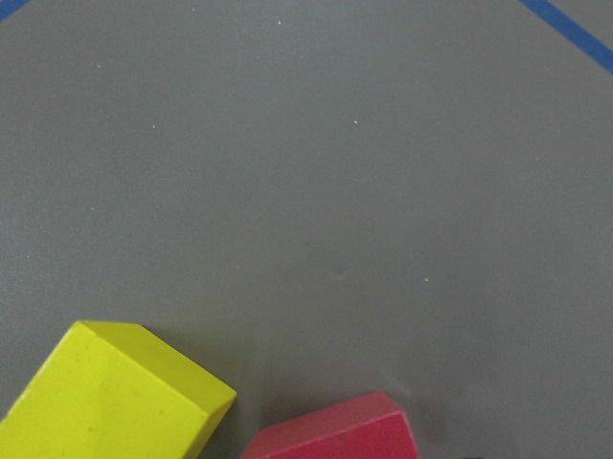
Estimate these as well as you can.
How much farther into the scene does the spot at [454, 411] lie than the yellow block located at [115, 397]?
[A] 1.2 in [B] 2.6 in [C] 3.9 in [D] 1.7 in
D

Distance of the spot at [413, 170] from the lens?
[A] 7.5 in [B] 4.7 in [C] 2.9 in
A

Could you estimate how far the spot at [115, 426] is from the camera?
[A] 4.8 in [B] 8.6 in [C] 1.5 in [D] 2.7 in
A

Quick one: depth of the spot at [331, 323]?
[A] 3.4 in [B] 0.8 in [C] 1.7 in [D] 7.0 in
D

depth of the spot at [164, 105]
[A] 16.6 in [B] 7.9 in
B

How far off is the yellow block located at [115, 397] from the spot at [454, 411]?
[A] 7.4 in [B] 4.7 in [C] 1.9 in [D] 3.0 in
B

